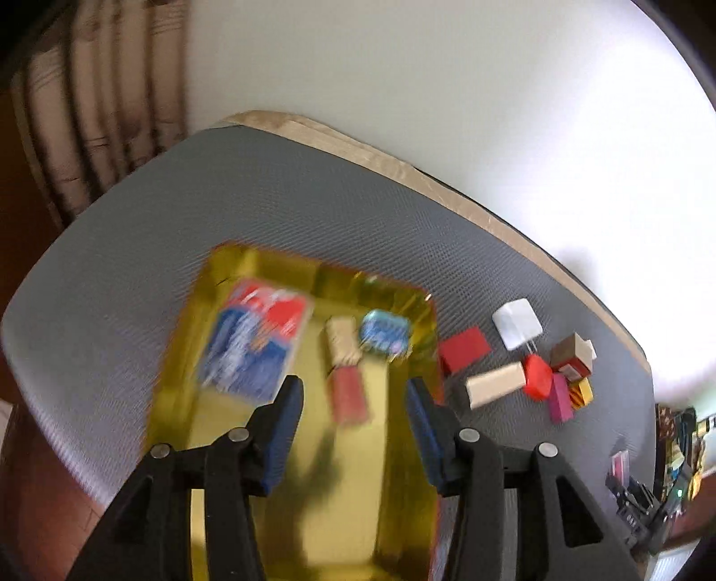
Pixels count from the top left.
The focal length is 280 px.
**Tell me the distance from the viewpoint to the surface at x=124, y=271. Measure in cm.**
19.2 cm, roughly.

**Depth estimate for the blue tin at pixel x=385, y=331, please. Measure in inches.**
Its depth is about 8.0 in.

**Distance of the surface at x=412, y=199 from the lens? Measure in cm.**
The surface at x=412, y=199 sits about 35.8 cm away.

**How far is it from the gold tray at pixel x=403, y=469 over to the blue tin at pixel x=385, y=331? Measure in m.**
Somewhere around 0.105 m.

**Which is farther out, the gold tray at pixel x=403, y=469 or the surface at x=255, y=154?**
The surface at x=255, y=154 is more distant.

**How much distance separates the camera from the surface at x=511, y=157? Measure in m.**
Around 0.340 m.

